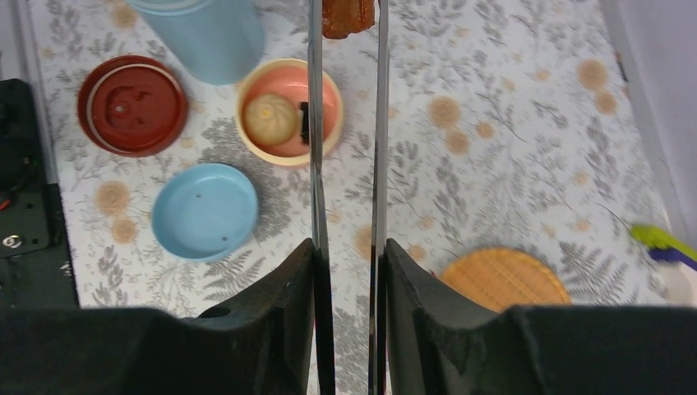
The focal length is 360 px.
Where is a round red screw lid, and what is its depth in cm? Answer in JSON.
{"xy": [131, 98], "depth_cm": 41.5}
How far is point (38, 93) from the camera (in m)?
0.415
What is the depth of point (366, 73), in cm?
43.6
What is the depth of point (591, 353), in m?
0.031
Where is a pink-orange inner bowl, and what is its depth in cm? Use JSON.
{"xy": [283, 81], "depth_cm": 41.5}
